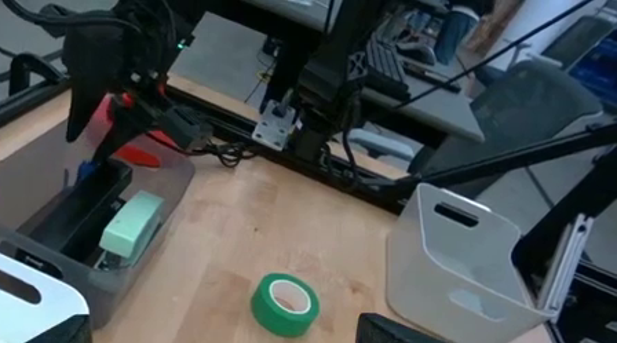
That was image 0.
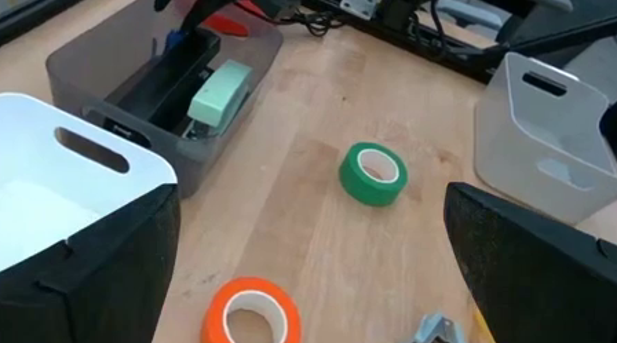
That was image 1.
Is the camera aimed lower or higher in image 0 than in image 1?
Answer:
Higher
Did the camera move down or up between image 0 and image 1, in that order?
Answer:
Down
